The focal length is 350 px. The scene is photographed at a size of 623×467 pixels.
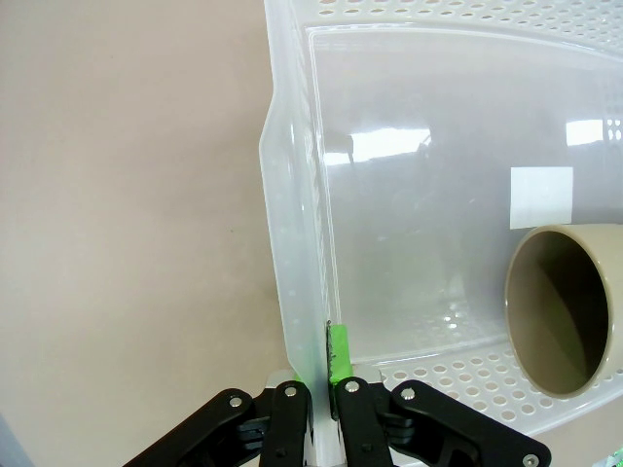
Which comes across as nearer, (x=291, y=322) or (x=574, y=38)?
(x=291, y=322)

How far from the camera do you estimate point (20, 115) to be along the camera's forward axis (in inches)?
7.67

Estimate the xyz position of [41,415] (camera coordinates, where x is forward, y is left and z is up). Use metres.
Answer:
(0.267, 0.294, -0.194)

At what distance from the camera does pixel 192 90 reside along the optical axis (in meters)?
0.185

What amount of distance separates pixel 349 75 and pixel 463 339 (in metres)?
0.175

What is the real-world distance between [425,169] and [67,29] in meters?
0.266

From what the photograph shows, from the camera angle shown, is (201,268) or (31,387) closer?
(201,268)

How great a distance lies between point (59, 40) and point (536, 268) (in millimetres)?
365

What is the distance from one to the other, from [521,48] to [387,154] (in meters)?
0.109

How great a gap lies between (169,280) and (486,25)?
25.0 centimetres

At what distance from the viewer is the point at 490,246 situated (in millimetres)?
194

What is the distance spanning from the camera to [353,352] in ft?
0.694

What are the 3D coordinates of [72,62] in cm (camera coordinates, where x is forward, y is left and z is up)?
(18.4, 16.7, 12.3)

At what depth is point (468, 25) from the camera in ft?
0.533

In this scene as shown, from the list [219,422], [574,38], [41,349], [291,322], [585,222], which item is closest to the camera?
[219,422]

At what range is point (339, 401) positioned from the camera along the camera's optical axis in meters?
0.094

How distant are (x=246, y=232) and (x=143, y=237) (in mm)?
70

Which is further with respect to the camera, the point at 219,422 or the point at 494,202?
the point at 494,202

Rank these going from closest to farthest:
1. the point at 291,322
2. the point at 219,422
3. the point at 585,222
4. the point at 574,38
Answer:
the point at 219,422 → the point at 291,322 → the point at 574,38 → the point at 585,222

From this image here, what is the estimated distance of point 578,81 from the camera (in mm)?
165

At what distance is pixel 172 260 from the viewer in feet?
0.688

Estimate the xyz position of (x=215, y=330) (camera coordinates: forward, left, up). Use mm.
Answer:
(219, 62, -60)

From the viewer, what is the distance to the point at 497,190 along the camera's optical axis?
7.33 inches
